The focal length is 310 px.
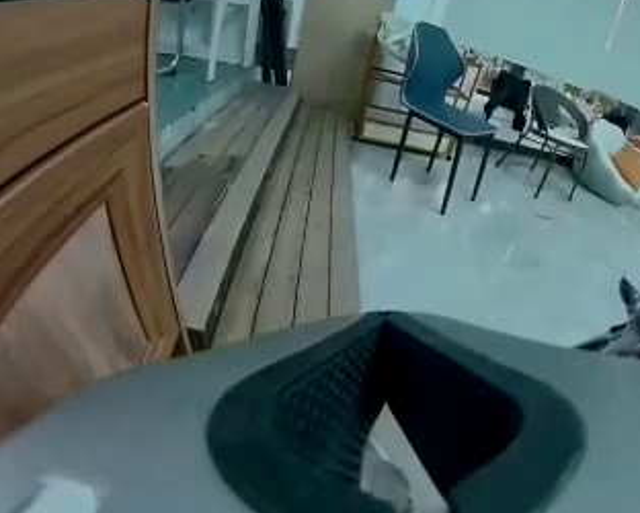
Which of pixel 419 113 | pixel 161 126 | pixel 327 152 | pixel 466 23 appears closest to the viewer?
pixel 161 126

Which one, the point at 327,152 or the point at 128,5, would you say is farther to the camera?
the point at 327,152

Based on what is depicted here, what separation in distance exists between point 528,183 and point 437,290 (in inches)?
57.80

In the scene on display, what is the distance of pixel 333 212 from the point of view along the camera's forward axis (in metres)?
1.102

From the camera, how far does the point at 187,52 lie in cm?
171.6

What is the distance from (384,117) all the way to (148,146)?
192.8 centimetres

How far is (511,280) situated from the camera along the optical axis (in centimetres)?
111.0

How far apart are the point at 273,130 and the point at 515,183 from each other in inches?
64.34

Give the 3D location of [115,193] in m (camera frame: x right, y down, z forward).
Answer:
(-0.142, -0.035, 0.199)

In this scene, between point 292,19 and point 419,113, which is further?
point 292,19

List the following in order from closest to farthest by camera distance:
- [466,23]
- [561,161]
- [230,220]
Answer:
1. [230,220]
2. [466,23]
3. [561,161]

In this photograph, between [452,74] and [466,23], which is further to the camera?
[466,23]

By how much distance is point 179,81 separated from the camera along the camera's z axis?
1.349 m

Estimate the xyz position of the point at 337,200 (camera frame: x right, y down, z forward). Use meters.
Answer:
(0.062, -0.210, 1.164)

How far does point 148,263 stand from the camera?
275 mm

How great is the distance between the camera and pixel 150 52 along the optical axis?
0.174m

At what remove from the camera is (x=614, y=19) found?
1.392 m

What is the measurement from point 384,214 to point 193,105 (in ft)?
3.018

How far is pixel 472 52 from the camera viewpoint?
5.956ft

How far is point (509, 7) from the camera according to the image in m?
1.522

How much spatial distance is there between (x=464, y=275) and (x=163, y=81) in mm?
1618

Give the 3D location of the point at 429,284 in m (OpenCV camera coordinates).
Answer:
(0.372, 0.108, 1.051)

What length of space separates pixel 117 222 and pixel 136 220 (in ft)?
0.067
